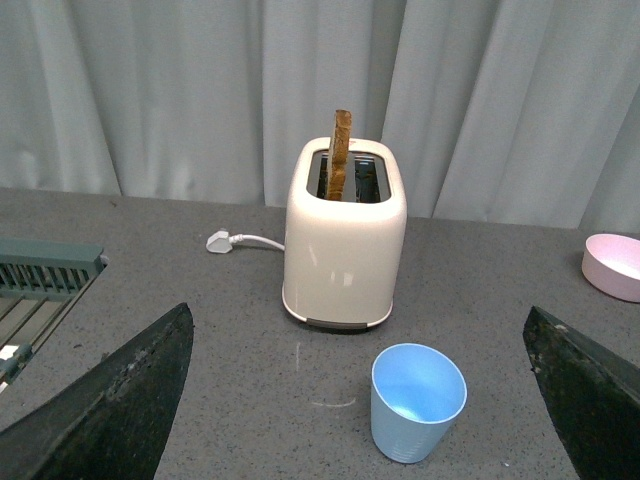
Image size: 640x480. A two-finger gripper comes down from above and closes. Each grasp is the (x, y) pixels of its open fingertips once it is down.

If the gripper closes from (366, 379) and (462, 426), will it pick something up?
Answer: Yes

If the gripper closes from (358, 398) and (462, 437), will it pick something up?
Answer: Yes

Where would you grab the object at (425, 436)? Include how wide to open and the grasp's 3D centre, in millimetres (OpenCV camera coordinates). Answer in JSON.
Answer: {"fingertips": [[363, 384], [462, 424]], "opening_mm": 90, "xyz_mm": [81, 140, 352]}

